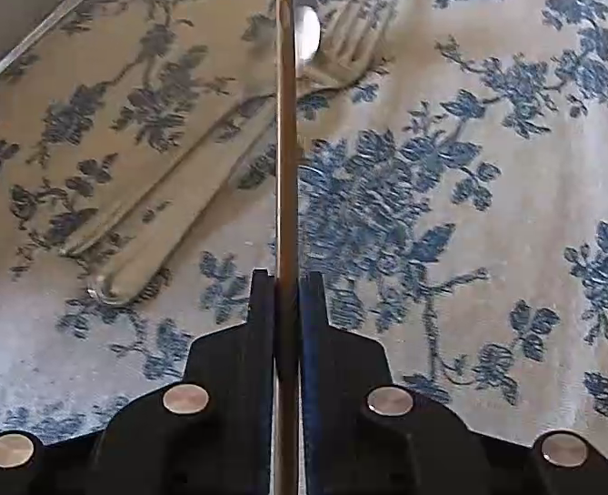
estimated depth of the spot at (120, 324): 18.8cm
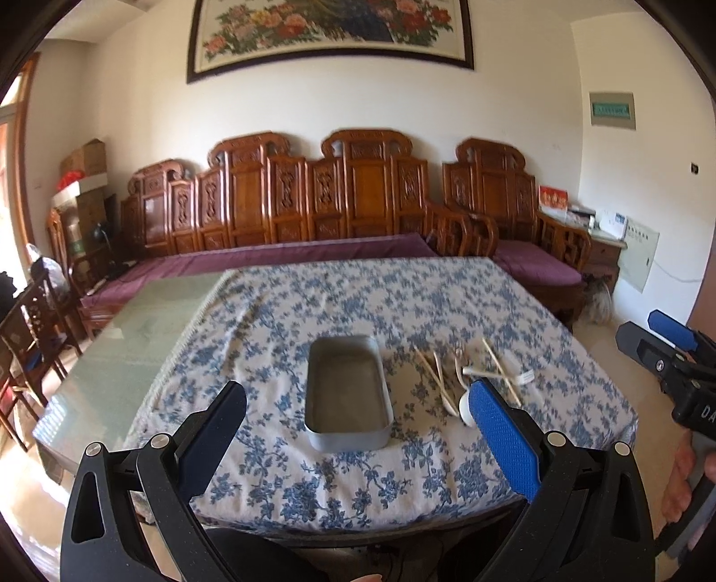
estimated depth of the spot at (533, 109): 125.7cm
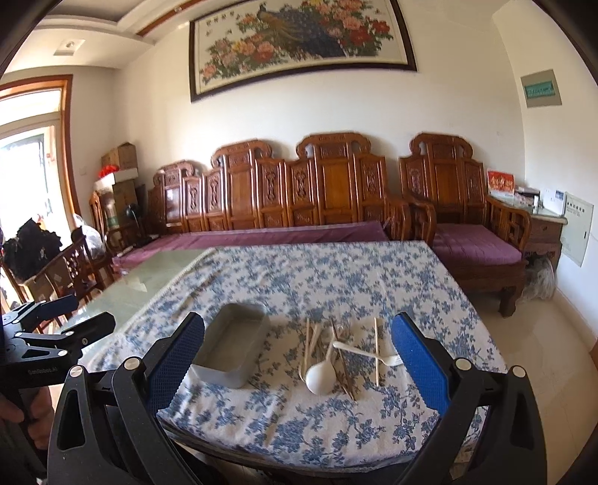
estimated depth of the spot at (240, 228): 172.6cm
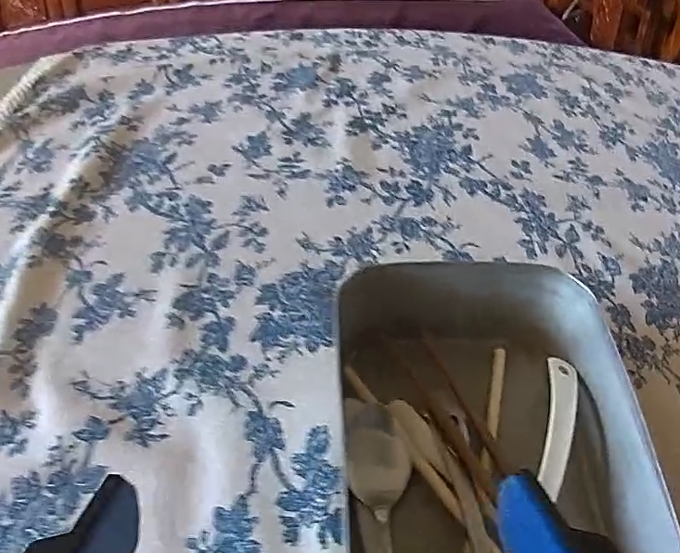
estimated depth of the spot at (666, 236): 37.7cm
